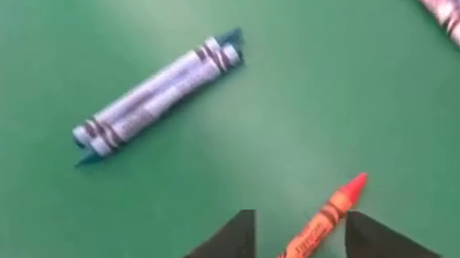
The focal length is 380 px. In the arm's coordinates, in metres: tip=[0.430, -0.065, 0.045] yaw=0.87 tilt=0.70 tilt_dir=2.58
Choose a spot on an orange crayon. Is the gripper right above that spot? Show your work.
Orange crayon: pixel (306, 244)
Going straight down, the gripper lands at: (306, 246)
Offset right in the image: about 0.001 m
Offset up in the image: about 0.001 m
Image right, in the arm's axes = (cos(yaw), sin(yaw)) = (cos(0.87), sin(0.87)) = (0.645, 0.764)
Image up, in the arm's axes = (-sin(yaw), cos(yaw)) = (-0.764, 0.645)
Move = offset right * image right + offset up * image up = 0.001 * (0.645, 0.764) + 0.001 * (-0.764, 0.645) = (0.000, 0.001) m
New position = tip + move = (0.430, -0.065) + (0.000, 0.001) = (0.430, -0.064) m
Distance to move = sqrt(0.000^2 + 0.001^2) = 0.001 m
Lined up (within 0.02 m)? 0.001 < 0.02, so yes
